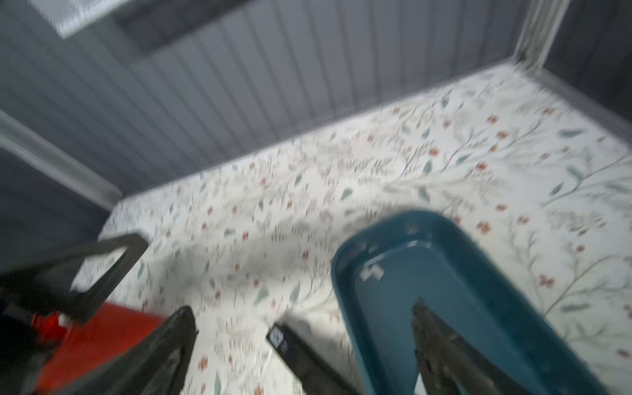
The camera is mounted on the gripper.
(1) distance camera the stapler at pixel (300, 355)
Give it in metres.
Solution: 0.267
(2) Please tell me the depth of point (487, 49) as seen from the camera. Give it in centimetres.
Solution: 48.1
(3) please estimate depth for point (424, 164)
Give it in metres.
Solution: 0.396
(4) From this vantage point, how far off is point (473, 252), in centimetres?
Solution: 23.8
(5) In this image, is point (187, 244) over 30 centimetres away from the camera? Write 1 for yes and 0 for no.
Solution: 1
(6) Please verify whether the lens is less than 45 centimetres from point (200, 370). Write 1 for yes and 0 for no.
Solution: 1
